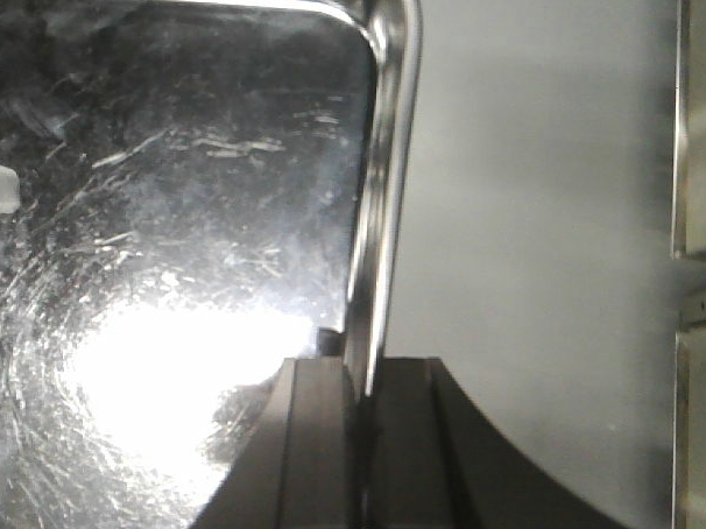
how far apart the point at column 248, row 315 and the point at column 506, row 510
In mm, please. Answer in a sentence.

From the point at column 248, row 315 to the point at column 506, row 510 it is 102 mm.

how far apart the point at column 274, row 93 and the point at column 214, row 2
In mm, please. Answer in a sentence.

From the point at column 274, row 93 to the point at column 214, row 2 it is 32 mm.

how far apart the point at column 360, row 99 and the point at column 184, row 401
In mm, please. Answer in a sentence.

From the point at column 360, row 99 to the point at column 184, row 401 it is 95 mm.

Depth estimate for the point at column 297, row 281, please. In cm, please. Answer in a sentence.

The estimated depth of the point at column 297, row 281 from the camera is 16 cm.

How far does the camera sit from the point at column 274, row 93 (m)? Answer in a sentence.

The z-distance from the camera to the point at column 274, row 93 is 0.16 m.

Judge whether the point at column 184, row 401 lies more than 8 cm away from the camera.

yes

